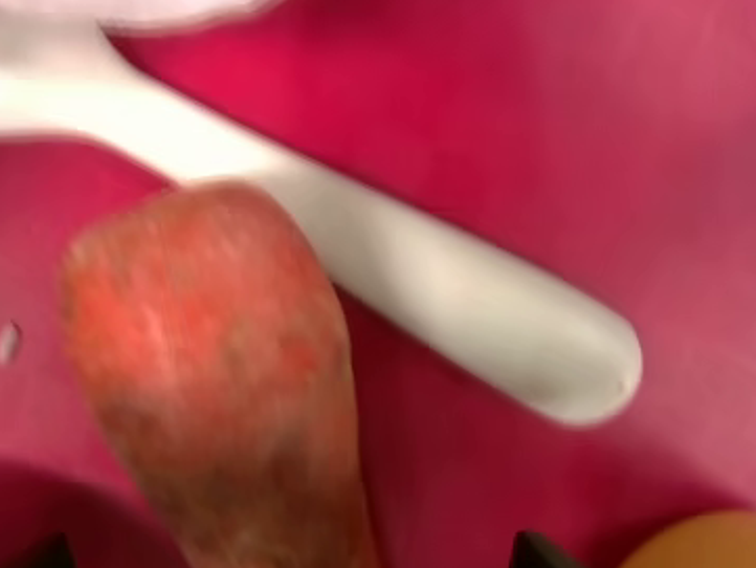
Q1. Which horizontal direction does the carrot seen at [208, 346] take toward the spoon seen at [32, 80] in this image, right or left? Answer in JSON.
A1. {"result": "left"}

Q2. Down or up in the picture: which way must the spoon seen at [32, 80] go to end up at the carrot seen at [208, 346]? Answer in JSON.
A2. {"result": "down"}

